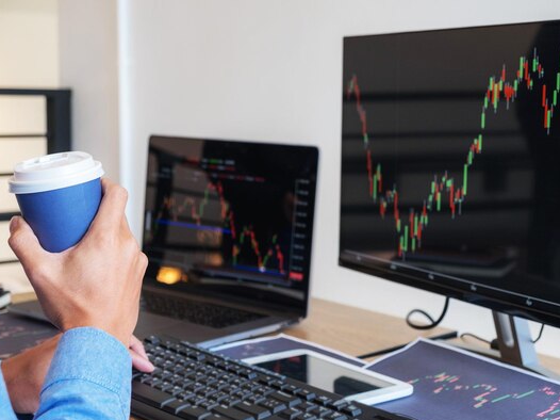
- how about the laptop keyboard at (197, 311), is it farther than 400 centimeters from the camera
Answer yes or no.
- No
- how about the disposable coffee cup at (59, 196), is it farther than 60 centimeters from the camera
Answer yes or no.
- Yes
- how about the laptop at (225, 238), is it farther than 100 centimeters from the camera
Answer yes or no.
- Yes
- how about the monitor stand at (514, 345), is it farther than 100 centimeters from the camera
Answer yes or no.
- Yes
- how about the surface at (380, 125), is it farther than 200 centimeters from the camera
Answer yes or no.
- No
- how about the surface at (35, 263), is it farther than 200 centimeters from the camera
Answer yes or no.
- No
